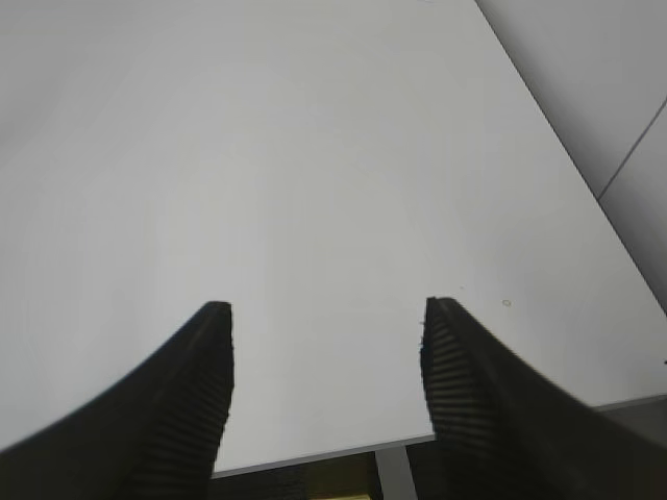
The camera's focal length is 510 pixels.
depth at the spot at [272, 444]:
32.4 cm.
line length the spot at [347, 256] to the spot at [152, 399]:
33.1 cm.
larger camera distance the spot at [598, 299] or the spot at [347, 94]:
The spot at [347, 94].
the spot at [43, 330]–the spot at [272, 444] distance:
18.1 cm.
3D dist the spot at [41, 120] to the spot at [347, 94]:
29.1 cm.
